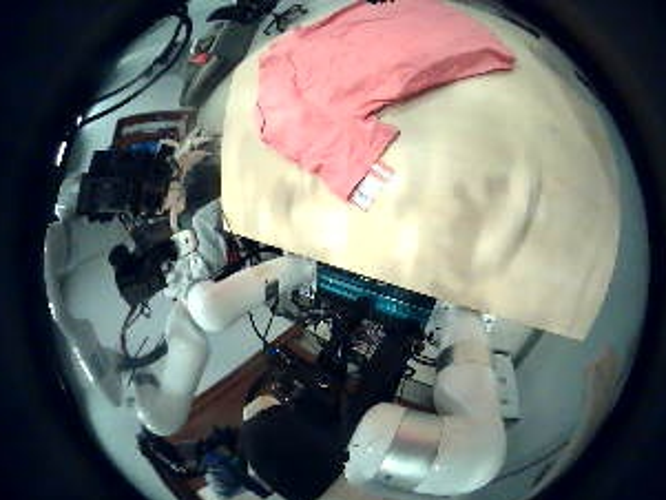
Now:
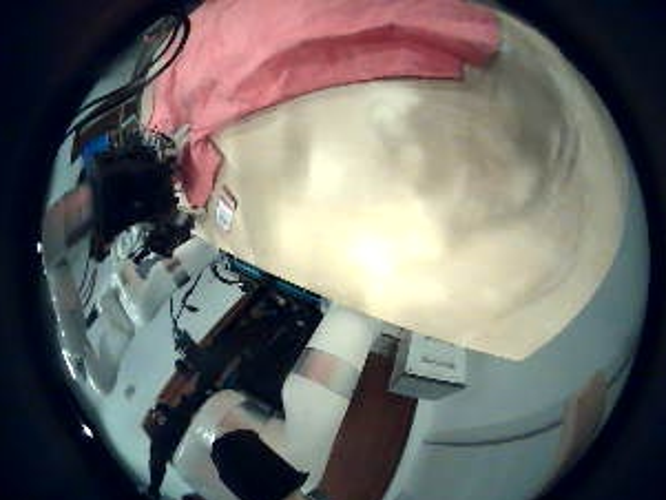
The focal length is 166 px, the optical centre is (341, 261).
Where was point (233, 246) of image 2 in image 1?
[354, 260]
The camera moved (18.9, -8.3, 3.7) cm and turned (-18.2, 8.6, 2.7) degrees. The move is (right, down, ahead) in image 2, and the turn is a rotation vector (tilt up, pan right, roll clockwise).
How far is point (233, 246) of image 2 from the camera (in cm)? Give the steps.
Same point in image 1: (354, 260)
Lens distortion: too large to triangulate
Depth: about 29.8 cm
